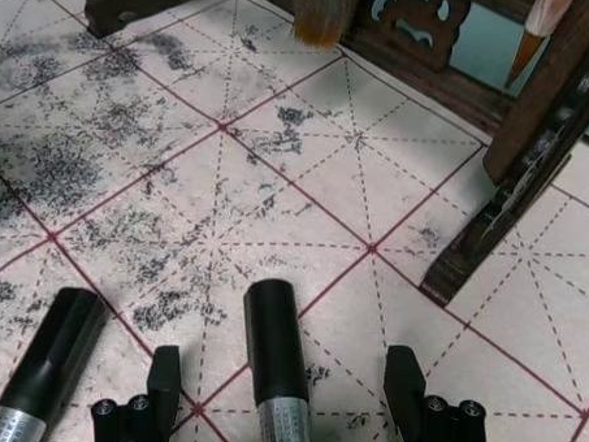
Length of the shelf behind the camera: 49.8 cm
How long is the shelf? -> The shelf is 49.8 cm long.
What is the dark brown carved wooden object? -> It looks like a wooden stand holding brushes.
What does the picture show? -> A robot gripper is over a white sheet with red and dashed grid lines and dark smudges, near black-and-silver cylindrical objects and a dark wooden stand with brushes.
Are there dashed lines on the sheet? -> Yes, there are.
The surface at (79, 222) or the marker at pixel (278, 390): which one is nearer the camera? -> the marker at pixel (278, 390)
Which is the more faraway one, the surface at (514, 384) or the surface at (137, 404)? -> the surface at (514, 384)
